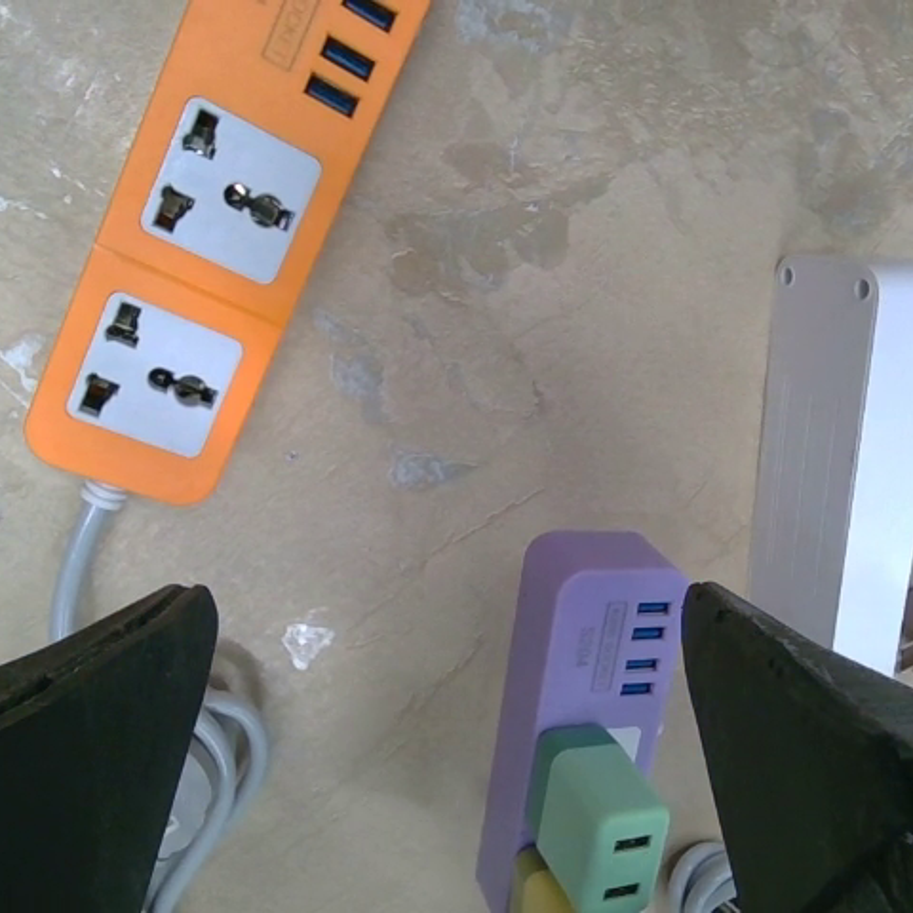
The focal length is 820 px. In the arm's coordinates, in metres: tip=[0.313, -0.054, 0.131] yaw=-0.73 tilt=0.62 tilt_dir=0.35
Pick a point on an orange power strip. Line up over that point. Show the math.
Orange power strip: at (282, 67)
Spot straight below the gripper: (340, 438)
Offset right in the image ≈ -0.014 m
Offset up in the image ≈ 0.100 m
Image right, in the arm's axes = (cos(yaw), sin(yaw)) = (cos(-0.73), sin(-0.73)) = (0.745, -0.667)
Image up, in the arm's axes = (-sin(yaw), cos(yaw)) = (0.667, 0.745)
Move = offset right · image right + offset up · image up = -0.014 · (0.745, -0.667) + 0.100 · (0.667, 0.745) = (0.056, 0.084) m
Goal = tip + move = (0.313, -0.054) + (0.056, 0.084) = (0.369, 0.030) m
Length of the move = √(0.056² + 0.084²) = 0.101 m
Lined up to begin with (within 0.02 m)? 0.101 ≥ 0.02, so no
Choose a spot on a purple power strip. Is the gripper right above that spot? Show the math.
Purple power strip: at (602, 588)
Spot straight below the gripper: (340, 438)
Offset right in the image ≈ 0.077 m
Offset up in the image ≈ -0.049 m
Image right, in the arm's axes = (cos(yaw), sin(yaw)) = (cos(-0.73), sin(-0.73)) = (0.745, -0.667)
Image up, in the arm's axes = (-sin(yaw), cos(yaw)) = (0.667, 0.745)
Move = offset right · image right + offset up · image up = 0.077 · (0.745, -0.667) + (-0.049) · (0.667, 0.745) = (0.025, -0.088) m
Goal = tip + move = (0.313, -0.054) + (0.025, -0.088) = (0.338, -0.142) m
Length of the move = √(0.025² + (-0.088)²) = 0.091 m
Lined up (within 0.02 m)? 0.091 ≥ 0.02, so no
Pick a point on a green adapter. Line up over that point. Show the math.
Green adapter: at (596, 809)
Spot straight below the gripper: (340, 438)
Offset right in the image ≈ 0.058 m
Offset up in the image ≈ -0.100 m
Image right, in the arm's axes = (cos(yaw), sin(yaw)) = (cos(-0.73), sin(-0.73)) = (0.745, -0.667)
Image up, in the arm's axes = (-sin(yaw), cos(yaw)) = (0.667, 0.745)
Move = offset right · image right + offset up · image up = 0.058 · (0.745, -0.667) + (-0.100) · (0.667, 0.745) = (-0.023, -0.113) m
Goal = tip + move = (0.313, -0.054) + (-0.023, -0.113) = (0.290, -0.167) m
Length of the move = √((-0.023)² + (-0.113)²) = 0.115 m
Lined up to begin with (within 0.02 m)? 0.115 ≥ 0.02, so no
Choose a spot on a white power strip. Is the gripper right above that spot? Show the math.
White power strip: at (858, 312)
Spot straight below the gripper: (340, 438)
Offset right in the image ≈ 0.152 m
Offset up in the image ≈ 0.039 m
Image right, in the arm's axes = (cos(yaw), sin(yaw)) = (cos(-0.73), sin(-0.73)) = (0.745, -0.667)
Image up, in the arm's axes = (-sin(yaw), cos(yaw)) = (0.667, 0.745)
Move = offset right · image right + offset up · image up = 0.152 · (0.745, -0.667) + 0.039 · (0.667, 0.745) = (0.139, -0.072) m
Goal = tip + move = (0.313, -0.054) + (0.139, -0.072) = (0.452, -0.126) m
Length of the move = √(0.139² + (-0.072)²) = 0.157 m
Lined up (within 0.02 m)? 0.157 ≥ 0.02, so no
